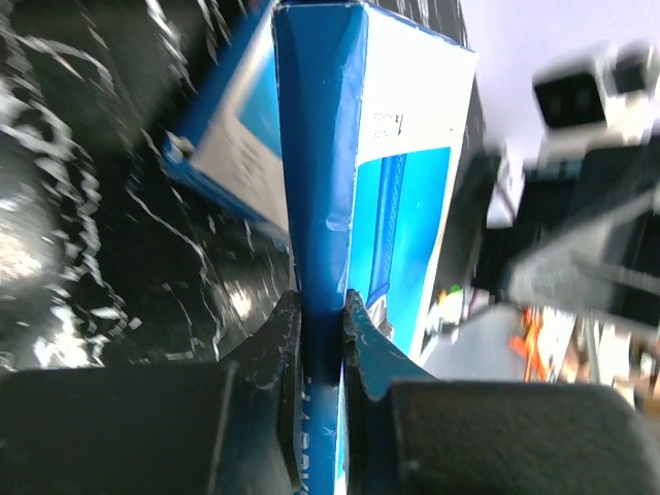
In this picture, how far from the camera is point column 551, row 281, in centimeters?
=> 16.8 cm
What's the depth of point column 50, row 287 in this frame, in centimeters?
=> 19.9 cm
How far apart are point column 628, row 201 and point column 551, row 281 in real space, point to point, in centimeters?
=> 5.2 cm
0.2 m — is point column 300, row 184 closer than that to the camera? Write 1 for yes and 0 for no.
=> 1
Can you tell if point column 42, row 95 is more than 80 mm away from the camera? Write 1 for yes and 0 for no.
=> 1
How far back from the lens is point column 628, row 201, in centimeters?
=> 17.5 cm
